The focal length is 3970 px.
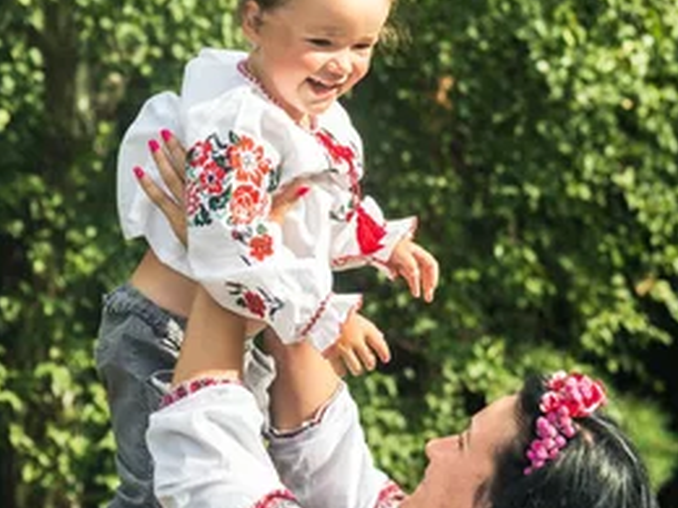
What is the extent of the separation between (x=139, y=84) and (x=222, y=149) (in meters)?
9.89

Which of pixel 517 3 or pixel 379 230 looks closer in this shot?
pixel 379 230

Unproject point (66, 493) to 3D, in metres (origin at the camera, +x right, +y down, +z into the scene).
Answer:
(-1.00, 0.88, 14.54)

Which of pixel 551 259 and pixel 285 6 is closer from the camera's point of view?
pixel 285 6

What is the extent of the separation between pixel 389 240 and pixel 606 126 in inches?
330

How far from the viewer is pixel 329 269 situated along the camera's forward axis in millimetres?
5090

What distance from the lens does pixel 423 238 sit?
14.2 metres

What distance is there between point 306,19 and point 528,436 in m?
0.65

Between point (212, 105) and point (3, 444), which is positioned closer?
point (212, 105)

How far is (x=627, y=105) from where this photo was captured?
43.8 ft

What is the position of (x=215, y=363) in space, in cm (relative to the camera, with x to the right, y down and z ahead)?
(-14, 13, 465)

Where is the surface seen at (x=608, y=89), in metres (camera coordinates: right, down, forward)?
(0.89, -0.54, 13.07)

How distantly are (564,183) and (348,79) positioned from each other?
9.03 m

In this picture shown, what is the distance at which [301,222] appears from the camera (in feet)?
16.6

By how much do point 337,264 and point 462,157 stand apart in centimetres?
916

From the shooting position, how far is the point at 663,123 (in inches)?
535

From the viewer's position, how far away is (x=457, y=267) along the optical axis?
557 inches

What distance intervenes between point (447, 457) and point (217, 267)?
1.17ft

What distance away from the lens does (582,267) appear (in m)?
14.4

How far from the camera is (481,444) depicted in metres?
4.58

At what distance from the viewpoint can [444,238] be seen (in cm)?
1409
